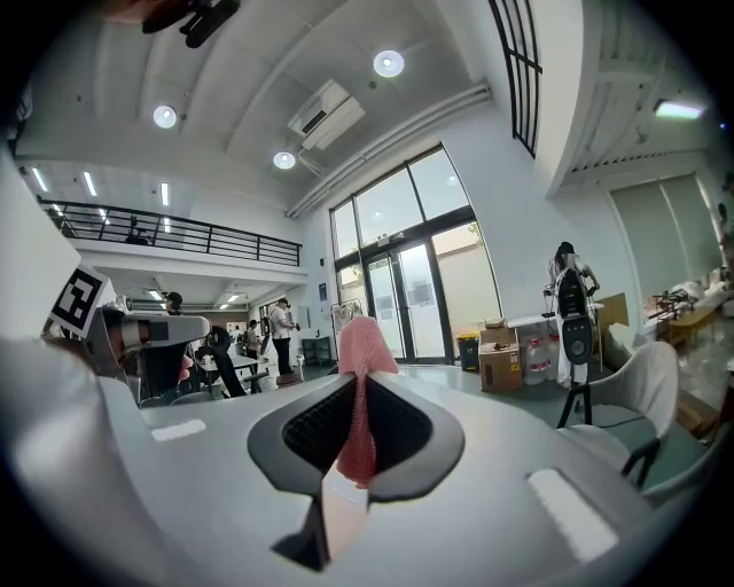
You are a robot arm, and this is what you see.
The spot at pixel (267, 154) or the spot at pixel (225, 312), farther from camera?
[A] the spot at pixel (267, 154) [B] the spot at pixel (225, 312)
[B]
The spot at pixel (278, 251) or the spot at pixel (437, 283), farther from camera?
[A] the spot at pixel (278, 251) [B] the spot at pixel (437, 283)
[A]
The spot at pixel (490, 257) or the spot at pixel (232, 211), farther from camera?
[A] the spot at pixel (490, 257) [B] the spot at pixel (232, 211)
[B]
